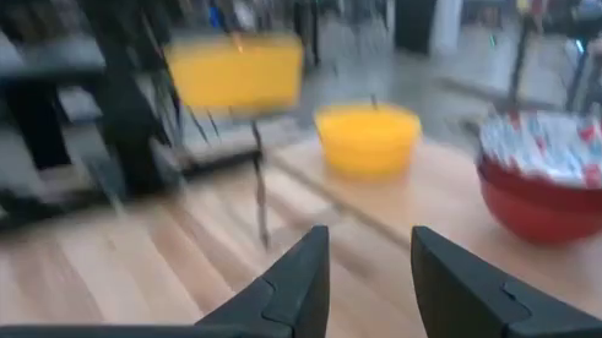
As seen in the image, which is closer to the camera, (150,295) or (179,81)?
(179,81)

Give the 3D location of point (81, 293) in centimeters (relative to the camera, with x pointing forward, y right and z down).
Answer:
(50.4, -26.6, 15.2)

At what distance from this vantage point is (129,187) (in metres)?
0.671

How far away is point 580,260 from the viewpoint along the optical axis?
29.0 centimetres

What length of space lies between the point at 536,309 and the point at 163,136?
2.176ft

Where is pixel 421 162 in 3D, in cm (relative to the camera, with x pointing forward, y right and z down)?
(46.6, 14.4, -0.8)

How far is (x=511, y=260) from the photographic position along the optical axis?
0.298 m

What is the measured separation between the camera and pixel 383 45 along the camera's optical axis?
4745 mm

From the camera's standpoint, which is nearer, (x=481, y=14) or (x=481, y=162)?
(x=481, y=162)

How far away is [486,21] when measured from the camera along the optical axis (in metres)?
3.907

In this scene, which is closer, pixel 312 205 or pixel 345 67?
pixel 312 205

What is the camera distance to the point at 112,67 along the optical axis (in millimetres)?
626

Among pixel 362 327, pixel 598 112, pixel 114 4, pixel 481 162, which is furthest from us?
pixel 598 112

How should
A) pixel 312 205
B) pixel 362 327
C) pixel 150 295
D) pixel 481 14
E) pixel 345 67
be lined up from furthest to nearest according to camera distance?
pixel 345 67 > pixel 481 14 > pixel 312 205 > pixel 150 295 > pixel 362 327

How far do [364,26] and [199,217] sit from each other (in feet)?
14.562

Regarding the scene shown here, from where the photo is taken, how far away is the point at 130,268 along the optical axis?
1.784ft

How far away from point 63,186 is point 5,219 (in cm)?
12.1

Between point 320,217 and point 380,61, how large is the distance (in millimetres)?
4636

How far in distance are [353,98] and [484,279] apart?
3928mm

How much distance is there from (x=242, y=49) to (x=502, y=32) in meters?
4.204

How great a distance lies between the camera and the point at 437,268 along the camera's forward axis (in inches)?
3.22

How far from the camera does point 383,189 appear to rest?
41.0 cm

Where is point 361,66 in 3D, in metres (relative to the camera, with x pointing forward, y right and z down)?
(4.904, 0.752, -1.268)
